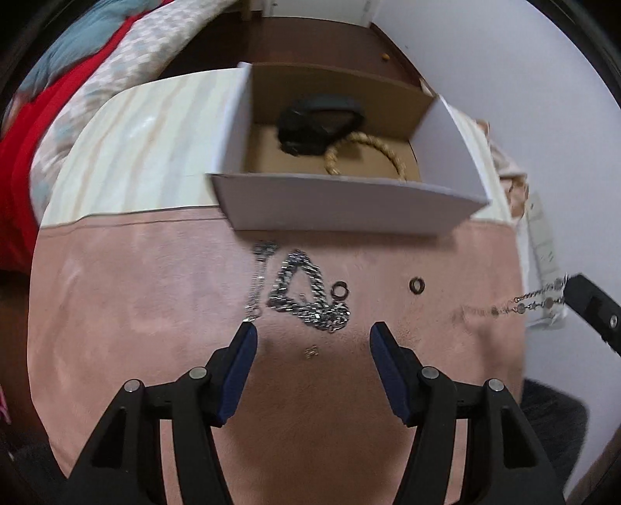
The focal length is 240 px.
Do you have the black watch in sight? Answer yes or no. -> Yes.
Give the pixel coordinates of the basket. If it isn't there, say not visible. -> not visible
Find a pink cloth and give the pixel. If it isn't there, say not visible. -> 155,311
What depth would a depth sensor at the camera report for the striped cover near 135,155 (cm)? Tell me briefly. If it isn't there, say not visible. -> About 16.7cm from the camera.
Give a pixel on the open white cardboard box, and its distance along the optical axis in cm. If it isn't there, say not visible. -> 349,202, 13.1cm
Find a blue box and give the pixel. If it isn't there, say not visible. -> not visible
